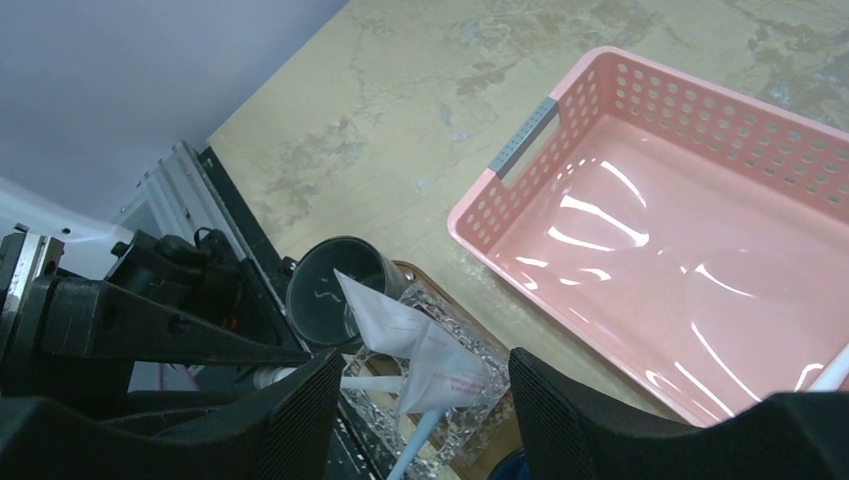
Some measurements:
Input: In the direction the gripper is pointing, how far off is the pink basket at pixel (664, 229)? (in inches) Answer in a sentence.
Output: I'd say 7.8 in.
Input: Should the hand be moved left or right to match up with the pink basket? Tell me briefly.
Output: Easy: right.
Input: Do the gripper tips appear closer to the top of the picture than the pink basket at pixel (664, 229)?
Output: No.
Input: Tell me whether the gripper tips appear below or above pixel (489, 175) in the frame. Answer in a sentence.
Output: The gripper tips appear below pixel (489, 175) in the frame.
